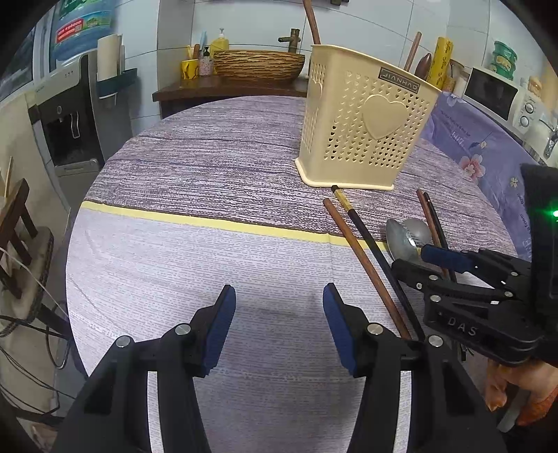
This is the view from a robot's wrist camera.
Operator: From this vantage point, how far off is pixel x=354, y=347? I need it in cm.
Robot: 7.0 centimetres
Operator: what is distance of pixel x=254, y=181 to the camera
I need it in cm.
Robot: 23.1 centimetres
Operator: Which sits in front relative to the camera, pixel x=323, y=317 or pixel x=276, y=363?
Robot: pixel x=276, y=363
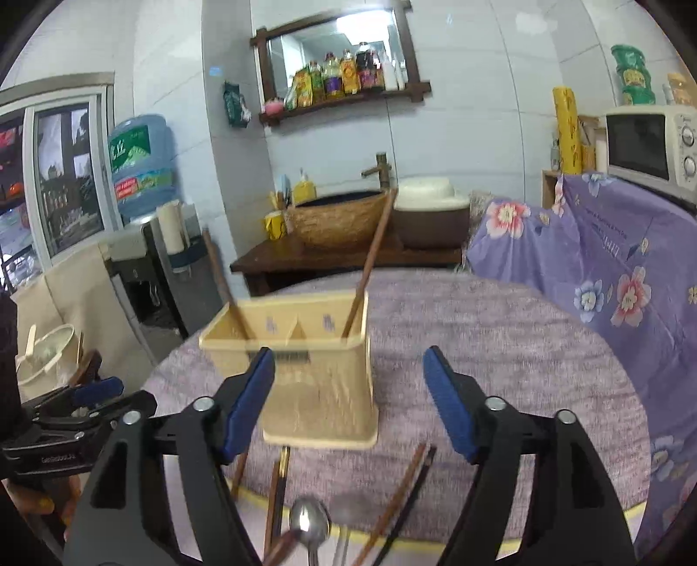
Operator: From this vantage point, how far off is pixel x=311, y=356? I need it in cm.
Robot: 18.6 centimetres
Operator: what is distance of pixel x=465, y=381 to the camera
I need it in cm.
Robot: 8.6 centimetres
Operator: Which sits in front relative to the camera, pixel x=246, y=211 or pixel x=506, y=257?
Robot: pixel x=506, y=257
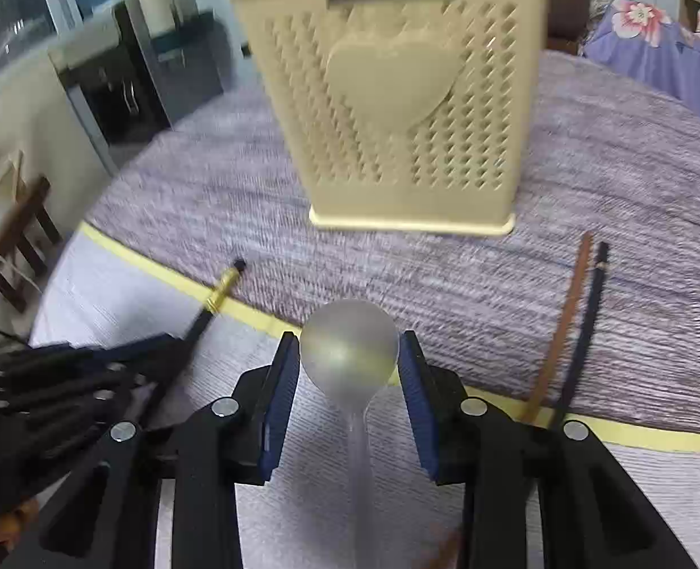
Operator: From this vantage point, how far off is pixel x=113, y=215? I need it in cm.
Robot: 29.5 centimetres
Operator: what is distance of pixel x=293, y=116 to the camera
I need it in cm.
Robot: 16.2 centimetres
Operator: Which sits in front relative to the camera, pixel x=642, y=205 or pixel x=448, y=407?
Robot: pixel x=448, y=407
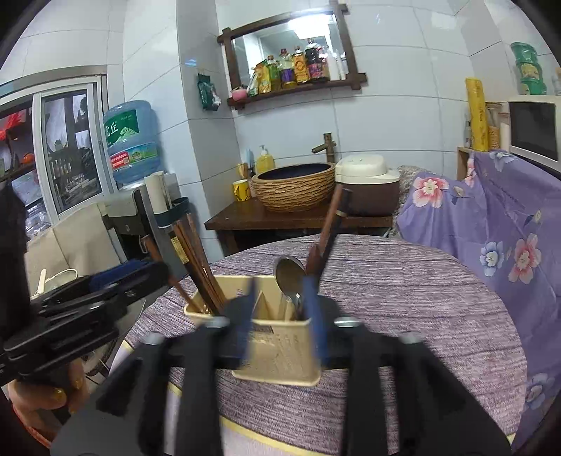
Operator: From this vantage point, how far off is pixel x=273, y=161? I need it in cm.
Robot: 119.1 centimetres
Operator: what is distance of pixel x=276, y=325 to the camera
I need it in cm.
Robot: 17.9 centimetres
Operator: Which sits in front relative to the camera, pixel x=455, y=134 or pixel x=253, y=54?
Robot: pixel x=455, y=134
